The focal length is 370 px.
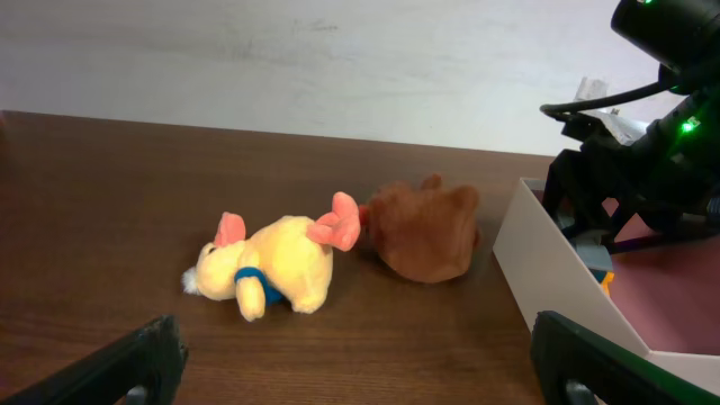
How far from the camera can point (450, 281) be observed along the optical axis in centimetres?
35.9

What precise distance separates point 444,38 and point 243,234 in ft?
1.411

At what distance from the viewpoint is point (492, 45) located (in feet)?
1.832

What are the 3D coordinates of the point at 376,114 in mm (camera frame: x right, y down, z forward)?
(24, -151, 617)

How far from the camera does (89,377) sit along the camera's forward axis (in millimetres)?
64

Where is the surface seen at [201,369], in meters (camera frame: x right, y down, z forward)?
(-0.114, 0.118, 0.258)

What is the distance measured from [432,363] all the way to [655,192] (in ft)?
0.651

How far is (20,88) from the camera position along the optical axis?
582 millimetres

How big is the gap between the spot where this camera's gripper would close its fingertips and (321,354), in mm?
202

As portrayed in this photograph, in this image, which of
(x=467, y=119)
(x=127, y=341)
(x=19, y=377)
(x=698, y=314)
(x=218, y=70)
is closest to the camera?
(x=127, y=341)

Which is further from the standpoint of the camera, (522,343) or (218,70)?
(218,70)

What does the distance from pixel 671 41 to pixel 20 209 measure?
1.947 feet

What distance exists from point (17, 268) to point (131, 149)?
0.820 feet

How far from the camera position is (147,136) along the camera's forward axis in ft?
1.854

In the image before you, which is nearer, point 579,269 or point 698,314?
point 579,269

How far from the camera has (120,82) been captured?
1.904ft

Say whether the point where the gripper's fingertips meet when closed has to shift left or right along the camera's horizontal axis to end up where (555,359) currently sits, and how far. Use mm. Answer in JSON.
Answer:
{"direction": "right", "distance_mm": 46}

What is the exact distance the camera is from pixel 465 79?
1.924 ft

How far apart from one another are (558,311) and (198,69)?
583mm

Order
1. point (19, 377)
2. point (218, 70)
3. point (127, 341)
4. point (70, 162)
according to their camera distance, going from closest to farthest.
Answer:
point (127, 341)
point (19, 377)
point (70, 162)
point (218, 70)

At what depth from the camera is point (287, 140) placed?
1.984ft

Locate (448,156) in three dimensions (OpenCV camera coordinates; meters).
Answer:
(0.143, -0.078, 0.609)

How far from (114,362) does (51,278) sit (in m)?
0.333

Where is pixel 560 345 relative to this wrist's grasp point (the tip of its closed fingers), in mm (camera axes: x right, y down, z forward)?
(47, -1, -12)

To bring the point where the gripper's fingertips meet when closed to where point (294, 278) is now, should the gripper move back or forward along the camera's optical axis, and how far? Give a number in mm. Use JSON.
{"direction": "forward", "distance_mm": 189}

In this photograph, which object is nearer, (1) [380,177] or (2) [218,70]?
(1) [380,177]

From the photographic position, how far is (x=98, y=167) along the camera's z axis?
0.476 meters
